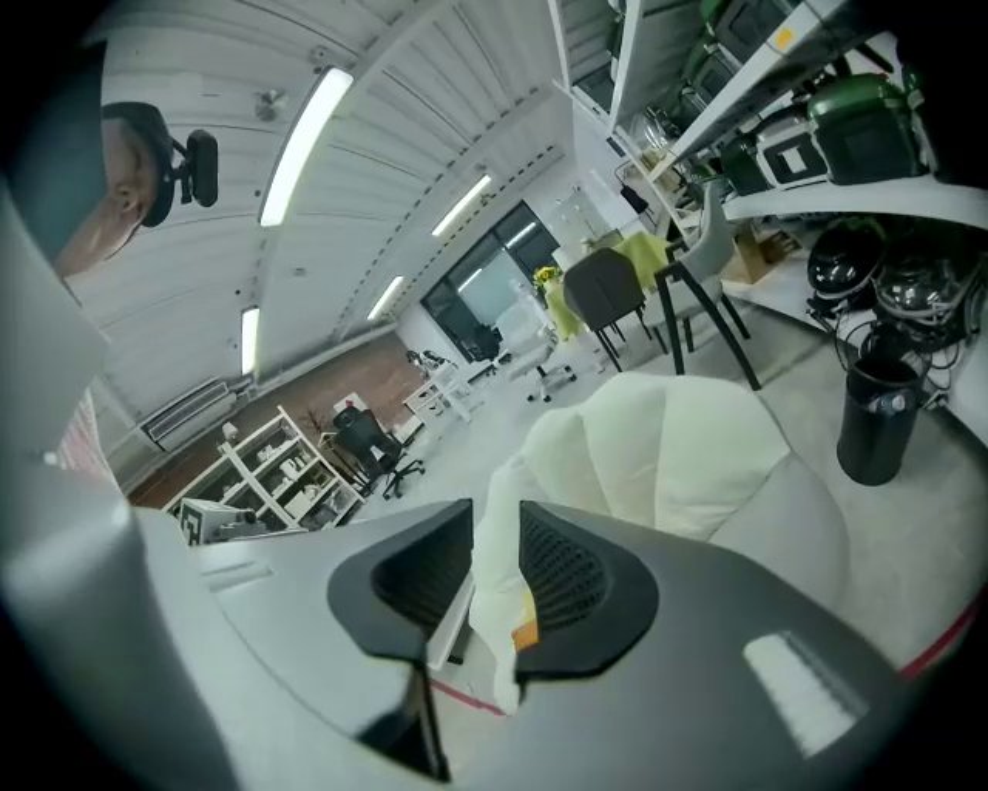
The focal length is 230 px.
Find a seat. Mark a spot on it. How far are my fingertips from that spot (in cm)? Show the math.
Where the fingertips would meet: at (480, 498), depth ≈ 10.7 cm
Seat: at (530, 342), depth ≈ 209.2 cm
Ahead = object depth − fingertip depth = 209.2 − 10.7 = 198.5 cm
Right of the fingertips ≈ 32.7 cm
Down from the fingertips ≈ -47.7 cm
Total distance = √(ahead² + right² + down²) = √(198.5² + 32.7² + (-47.7)²) = 206.8 cm
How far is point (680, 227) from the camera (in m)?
1.119
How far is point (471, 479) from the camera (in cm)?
179.5
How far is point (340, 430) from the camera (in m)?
2.210
